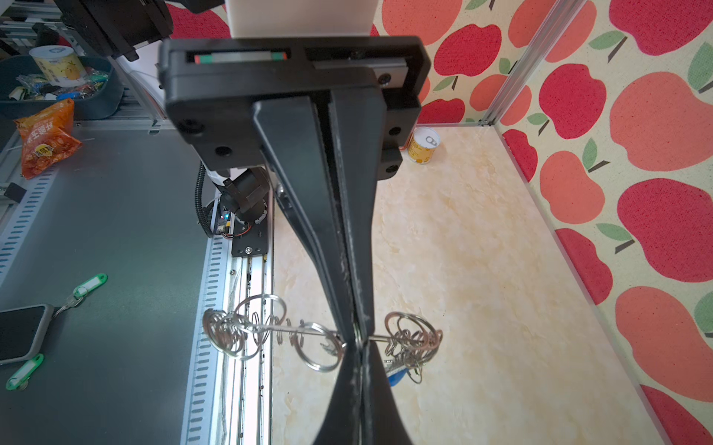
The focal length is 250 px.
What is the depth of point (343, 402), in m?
0.07
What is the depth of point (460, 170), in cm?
72.3
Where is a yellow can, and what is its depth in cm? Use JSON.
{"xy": [424, 139], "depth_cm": 67.8}
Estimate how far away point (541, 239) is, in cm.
64.6
